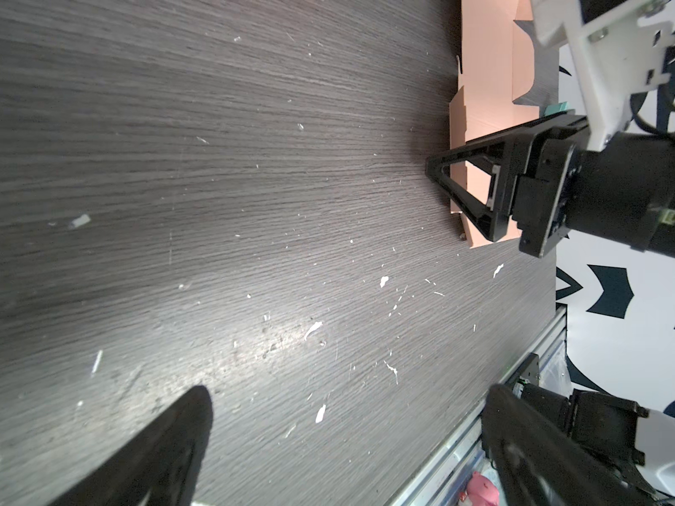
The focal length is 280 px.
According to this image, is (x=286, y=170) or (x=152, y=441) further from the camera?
(x=286, y=170)

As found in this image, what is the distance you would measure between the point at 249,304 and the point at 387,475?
21.0 cm

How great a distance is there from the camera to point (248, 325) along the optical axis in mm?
170

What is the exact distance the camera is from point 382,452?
10.11 inches

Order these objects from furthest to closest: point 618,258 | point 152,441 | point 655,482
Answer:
point 618,258
point 655,482
point 152,441

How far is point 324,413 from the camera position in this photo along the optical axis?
0.211 m

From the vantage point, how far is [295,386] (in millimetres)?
194

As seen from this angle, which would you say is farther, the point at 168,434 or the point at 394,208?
the point at 394,208

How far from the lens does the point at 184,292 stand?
0.147 m

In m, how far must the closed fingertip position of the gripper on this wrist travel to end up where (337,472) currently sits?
0.169

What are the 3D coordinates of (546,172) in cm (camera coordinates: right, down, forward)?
(11.2, -4.1, 14.8)

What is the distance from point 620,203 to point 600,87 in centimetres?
5.9

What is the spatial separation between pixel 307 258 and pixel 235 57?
0.381 feet

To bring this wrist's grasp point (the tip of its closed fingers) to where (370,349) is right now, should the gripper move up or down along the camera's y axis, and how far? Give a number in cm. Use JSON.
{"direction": "down", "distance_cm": 2.7}

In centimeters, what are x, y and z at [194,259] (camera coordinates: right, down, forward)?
(-7.4, 0.3, 14.9)

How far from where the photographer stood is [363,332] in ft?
0.758

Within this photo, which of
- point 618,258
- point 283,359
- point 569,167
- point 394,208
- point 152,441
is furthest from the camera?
point 618,258

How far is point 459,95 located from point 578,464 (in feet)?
0.843

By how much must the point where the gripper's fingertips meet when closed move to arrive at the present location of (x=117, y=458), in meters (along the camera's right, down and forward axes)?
(-0.051, -0.004, -0.029)

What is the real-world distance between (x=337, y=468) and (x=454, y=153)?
0.787 ft

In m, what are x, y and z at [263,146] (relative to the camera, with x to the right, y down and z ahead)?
(-0.044, -0.059, 0.166)

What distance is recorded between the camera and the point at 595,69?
140 millimetres

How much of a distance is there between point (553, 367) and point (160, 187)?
27.97 inches

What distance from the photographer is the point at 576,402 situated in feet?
1.261

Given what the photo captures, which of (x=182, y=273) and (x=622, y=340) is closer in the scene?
(x=182, y=273)

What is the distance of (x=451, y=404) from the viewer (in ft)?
1.084

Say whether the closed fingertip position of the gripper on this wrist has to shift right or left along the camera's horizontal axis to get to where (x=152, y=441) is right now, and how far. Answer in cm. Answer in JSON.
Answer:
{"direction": "left", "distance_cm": 4.7}
